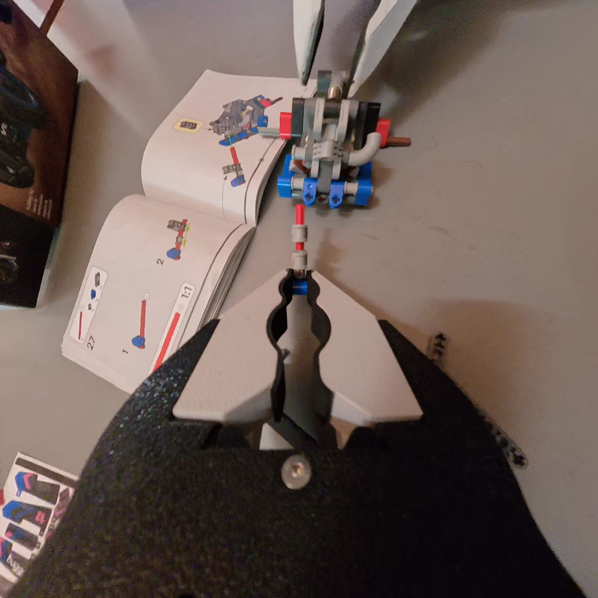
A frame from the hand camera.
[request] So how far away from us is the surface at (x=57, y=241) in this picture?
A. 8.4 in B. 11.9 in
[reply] A
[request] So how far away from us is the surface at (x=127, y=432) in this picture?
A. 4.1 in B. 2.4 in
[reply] B
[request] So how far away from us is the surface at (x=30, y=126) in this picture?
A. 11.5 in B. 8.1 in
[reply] B
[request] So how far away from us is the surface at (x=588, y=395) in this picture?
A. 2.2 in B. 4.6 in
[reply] B
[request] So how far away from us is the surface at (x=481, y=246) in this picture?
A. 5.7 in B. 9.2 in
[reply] A
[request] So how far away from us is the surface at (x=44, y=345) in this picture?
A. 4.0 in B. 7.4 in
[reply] B
